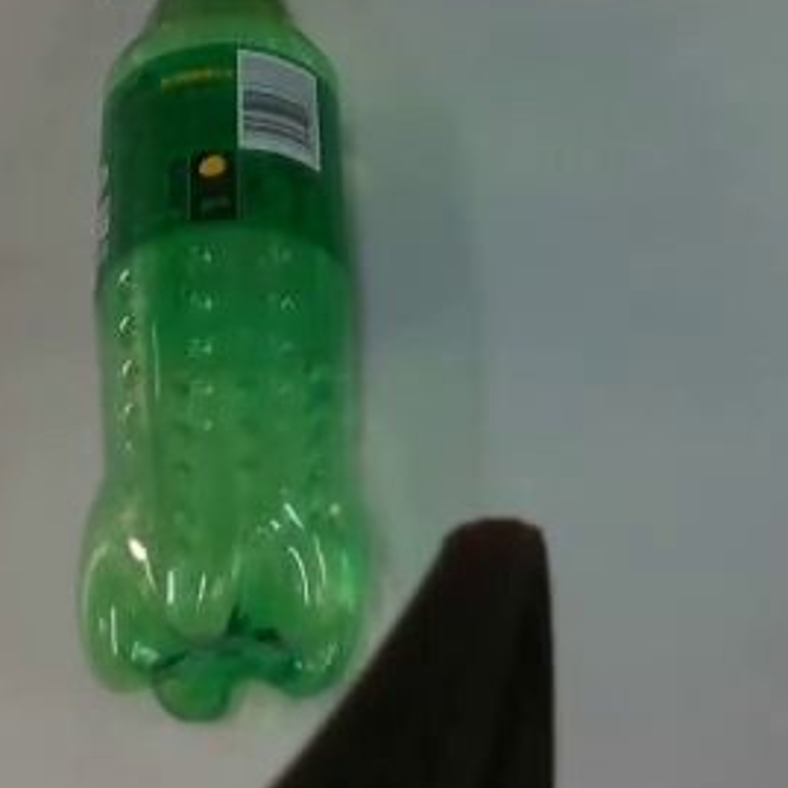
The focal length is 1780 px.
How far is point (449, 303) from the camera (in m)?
0.48
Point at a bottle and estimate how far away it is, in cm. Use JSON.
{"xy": [224, 540], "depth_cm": 38.8}
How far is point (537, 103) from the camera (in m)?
0.53
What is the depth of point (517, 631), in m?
0.10
